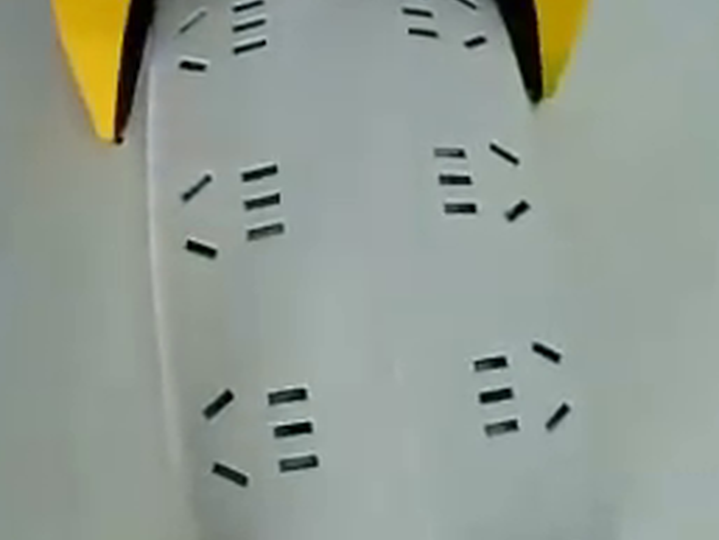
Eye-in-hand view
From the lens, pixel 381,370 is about 11.0 cm away.
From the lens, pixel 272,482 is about 10.5 cm away.
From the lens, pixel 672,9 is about 18.0 cm away.
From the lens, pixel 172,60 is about 13.3 cm away.
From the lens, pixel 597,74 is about 16.8 cm away.
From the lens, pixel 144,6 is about 13.0 cm away.
